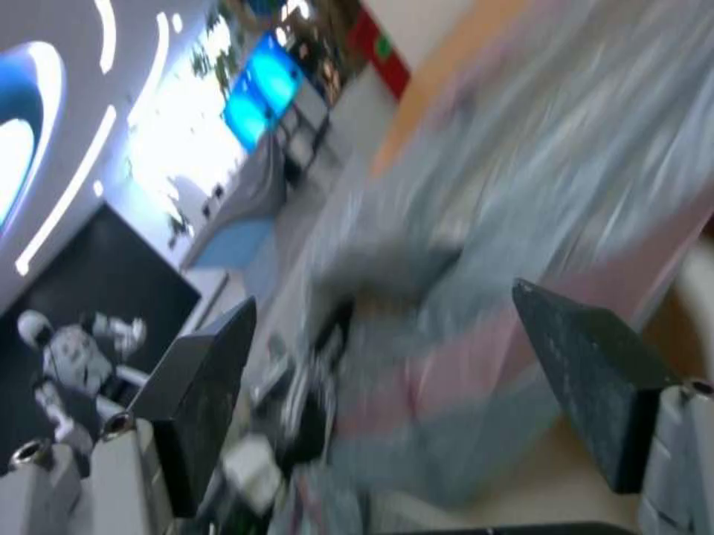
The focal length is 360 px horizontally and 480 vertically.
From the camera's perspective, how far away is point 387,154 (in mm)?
612

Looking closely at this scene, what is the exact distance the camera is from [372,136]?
46.38 inches

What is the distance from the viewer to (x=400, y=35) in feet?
2.398

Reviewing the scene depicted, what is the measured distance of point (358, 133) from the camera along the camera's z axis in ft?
3.931
